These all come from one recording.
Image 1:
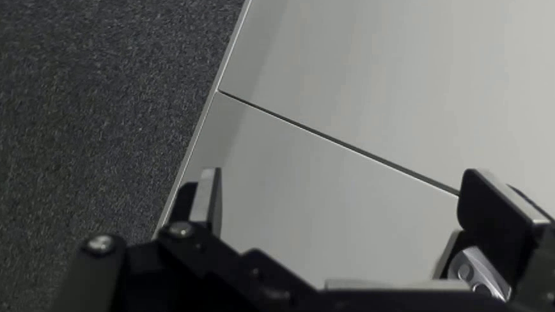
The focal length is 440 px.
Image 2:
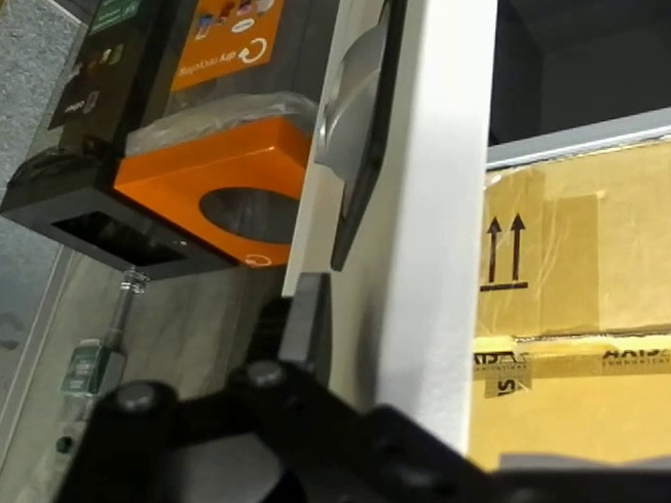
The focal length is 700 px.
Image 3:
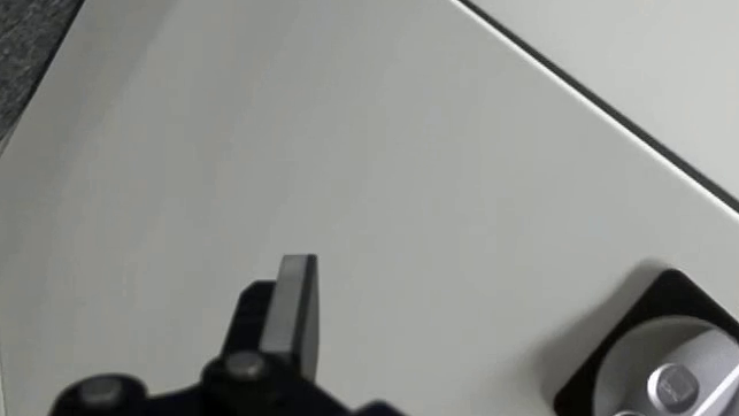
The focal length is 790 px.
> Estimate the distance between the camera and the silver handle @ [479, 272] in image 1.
Measured from the camera, the silver handle @ [479, 272] in image 1 is 19.8 in away.
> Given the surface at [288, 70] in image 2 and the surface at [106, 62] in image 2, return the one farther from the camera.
Of the surface at [288, 70] in image 2 and the surface at [106, 62] in image 2, the more remote from the camera is the surface at [106, 62] in image 2.
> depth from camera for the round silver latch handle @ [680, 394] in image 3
The image puts the round silver latch handle @ [680, 394] in image 3 at a depth of 12.3 in.
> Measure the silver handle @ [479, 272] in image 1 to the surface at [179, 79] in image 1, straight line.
The real-world distance between the silver handle @ [479, 272] in image 1 and the surface at [179, 79] in image 1 is approximately 39.3 in.
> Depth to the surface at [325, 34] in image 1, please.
Measured from the camera, the surface at [325, 34] in image 1 is 35.1 in away.
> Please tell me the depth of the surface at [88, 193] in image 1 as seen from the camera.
The camera is separated from the surface at [88, 193] in image 1 by 49.4 in.
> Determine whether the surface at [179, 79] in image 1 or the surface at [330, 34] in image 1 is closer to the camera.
Of the surface at [179, 79] in image 1 and the surface at [330, 34] in image 1, the one in front from the camera's view is the surface at [330, 34] in image 1.
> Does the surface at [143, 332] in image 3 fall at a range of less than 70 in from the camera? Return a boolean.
true
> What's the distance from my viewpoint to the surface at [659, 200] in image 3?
Seen from the camera, the surface at [659, 200] in image 3 lies at a depth of 13.9 in.
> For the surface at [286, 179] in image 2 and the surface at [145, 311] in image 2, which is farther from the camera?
Of the surface at [286, 179] in image 2 and the surface at [145, 311] in image 2, the more distant from the viewpoint is the surface at [145, 311] in image 2.
